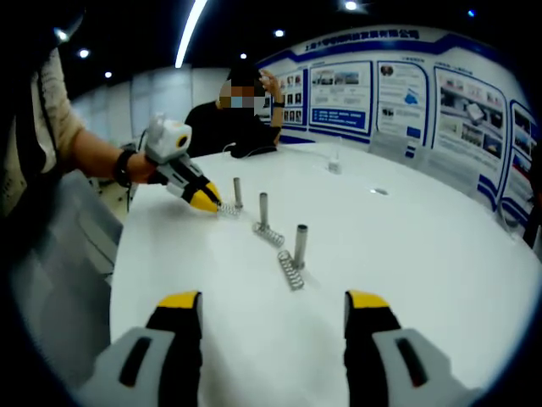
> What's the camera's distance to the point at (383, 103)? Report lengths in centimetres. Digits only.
156.2
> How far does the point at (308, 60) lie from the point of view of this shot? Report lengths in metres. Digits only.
2.193
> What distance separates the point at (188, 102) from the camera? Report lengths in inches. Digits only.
140.2
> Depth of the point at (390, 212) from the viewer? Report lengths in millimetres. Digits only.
324
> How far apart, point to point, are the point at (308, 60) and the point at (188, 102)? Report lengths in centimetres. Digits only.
309.5
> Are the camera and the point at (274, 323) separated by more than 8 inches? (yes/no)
no
